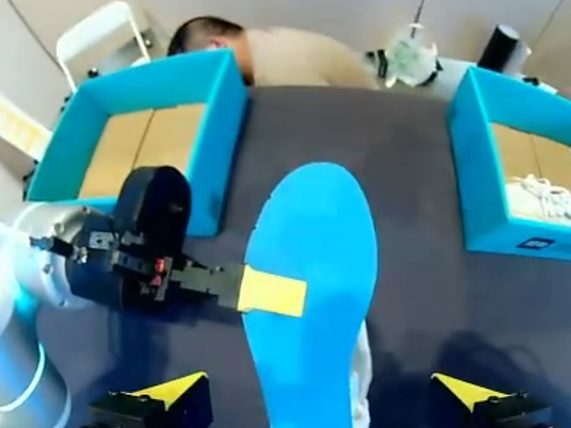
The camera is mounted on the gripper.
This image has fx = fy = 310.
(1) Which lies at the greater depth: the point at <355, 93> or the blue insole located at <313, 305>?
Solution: point at <355, 93>
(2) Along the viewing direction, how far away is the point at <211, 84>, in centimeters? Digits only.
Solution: 55.4
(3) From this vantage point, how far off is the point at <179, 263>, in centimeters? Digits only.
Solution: 19.1
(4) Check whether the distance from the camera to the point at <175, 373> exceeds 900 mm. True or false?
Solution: False.
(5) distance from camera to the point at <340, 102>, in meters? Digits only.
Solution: 0.578
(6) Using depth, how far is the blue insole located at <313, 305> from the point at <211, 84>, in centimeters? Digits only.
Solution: 51.2
